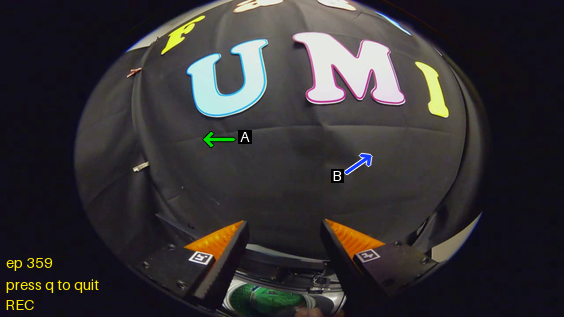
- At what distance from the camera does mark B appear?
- ~16.4 inches
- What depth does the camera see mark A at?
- ~17.8 inches
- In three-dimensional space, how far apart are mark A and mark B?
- ~22.2 inches
